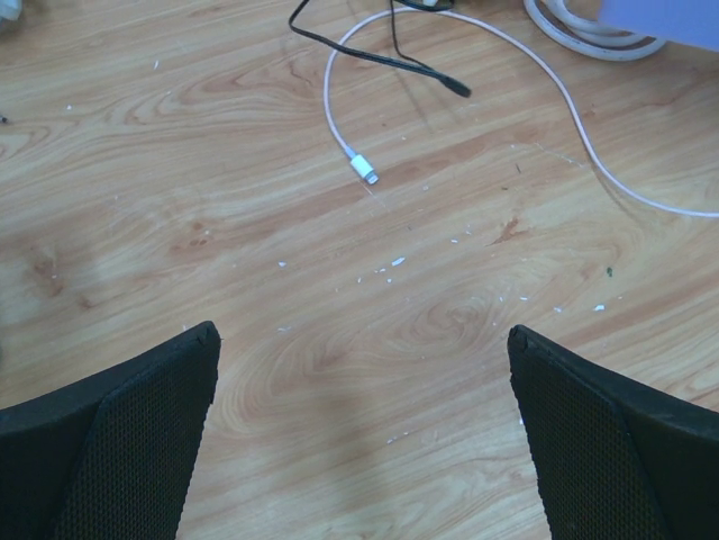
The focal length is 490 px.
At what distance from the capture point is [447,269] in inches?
11.66

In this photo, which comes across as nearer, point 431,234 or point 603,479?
point 603,479

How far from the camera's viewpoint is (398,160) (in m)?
0.32

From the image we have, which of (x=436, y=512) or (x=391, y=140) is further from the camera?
(x=391, y=140)

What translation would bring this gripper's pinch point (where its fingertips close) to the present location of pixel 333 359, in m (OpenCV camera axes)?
(-0.016, 0.031, 0.127)

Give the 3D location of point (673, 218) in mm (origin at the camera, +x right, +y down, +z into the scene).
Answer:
(205, -33, 313)

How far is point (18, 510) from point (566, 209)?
0.31 metres

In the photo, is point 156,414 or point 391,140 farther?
point 391,140

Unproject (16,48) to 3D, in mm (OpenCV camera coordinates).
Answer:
(-240, -155, 339)

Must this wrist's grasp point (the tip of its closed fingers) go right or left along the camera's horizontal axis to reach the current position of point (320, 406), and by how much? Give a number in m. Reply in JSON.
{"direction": "left", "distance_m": 0.022}

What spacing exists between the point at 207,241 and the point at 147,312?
2.12 inches

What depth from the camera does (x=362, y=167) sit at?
0.32 meters

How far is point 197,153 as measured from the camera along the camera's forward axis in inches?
12.47

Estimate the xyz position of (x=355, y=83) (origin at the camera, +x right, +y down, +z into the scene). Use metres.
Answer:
(-0.003, -0.130, 0.339)

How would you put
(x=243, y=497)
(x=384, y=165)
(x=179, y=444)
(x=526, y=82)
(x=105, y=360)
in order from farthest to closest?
1. (x=526, y=82)
2. (x=384, y=165)
3. (x=105, y=360)
4. (x=243, y=497)
5. (x=179, y=444)

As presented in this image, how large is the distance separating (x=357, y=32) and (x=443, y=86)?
76 mm

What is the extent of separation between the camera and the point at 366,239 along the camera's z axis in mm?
301

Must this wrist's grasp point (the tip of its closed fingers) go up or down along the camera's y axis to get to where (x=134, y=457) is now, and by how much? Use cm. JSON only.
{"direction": "down", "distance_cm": 1.7}

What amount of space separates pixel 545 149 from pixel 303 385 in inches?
8.72

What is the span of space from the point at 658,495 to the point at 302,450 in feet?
0.70

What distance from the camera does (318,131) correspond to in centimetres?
32.6

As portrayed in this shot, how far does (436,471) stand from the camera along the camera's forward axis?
0.26 metres

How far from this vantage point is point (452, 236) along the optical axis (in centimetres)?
30.3

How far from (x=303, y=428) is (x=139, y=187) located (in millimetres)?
181

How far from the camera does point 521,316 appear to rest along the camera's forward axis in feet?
0.94

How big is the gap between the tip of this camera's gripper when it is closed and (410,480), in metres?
0.14

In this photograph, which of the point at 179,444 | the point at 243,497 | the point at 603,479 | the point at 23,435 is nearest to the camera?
the point at 23,435
